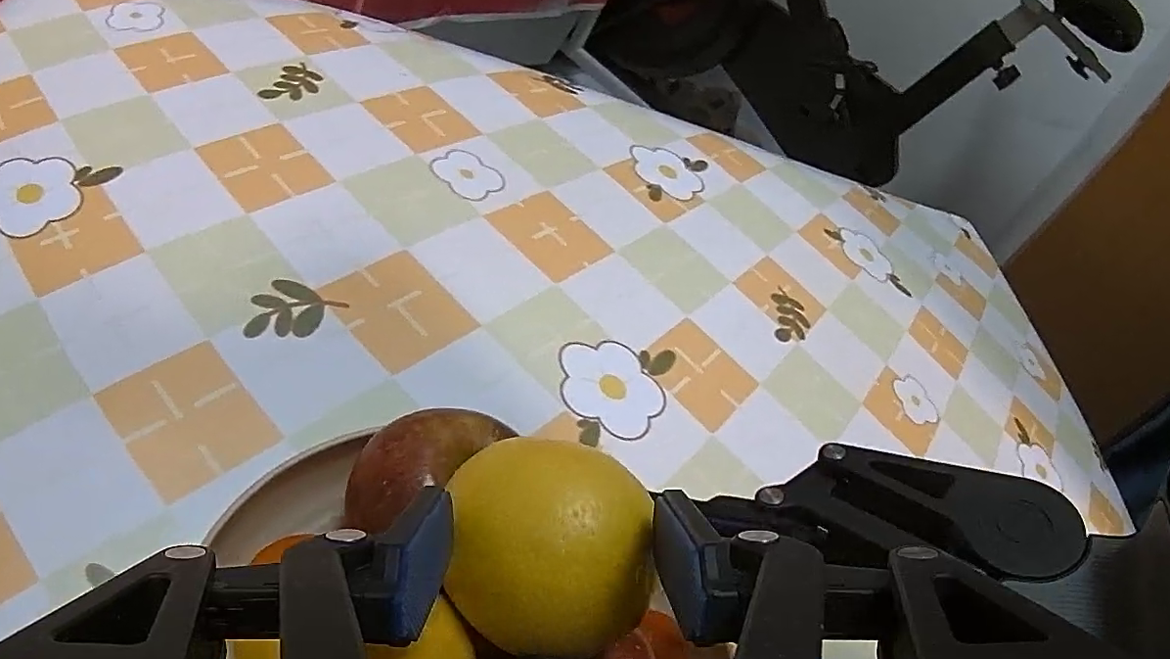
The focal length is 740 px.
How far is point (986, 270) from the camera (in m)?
0.632
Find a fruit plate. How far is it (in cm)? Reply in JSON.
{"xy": [300, 494], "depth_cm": 23.2}
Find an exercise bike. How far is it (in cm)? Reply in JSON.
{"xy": [692, 8], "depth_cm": 132.8}
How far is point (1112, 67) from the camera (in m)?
1.049
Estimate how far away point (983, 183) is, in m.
1.332
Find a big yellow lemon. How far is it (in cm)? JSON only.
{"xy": [551, 560], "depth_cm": 14.5}
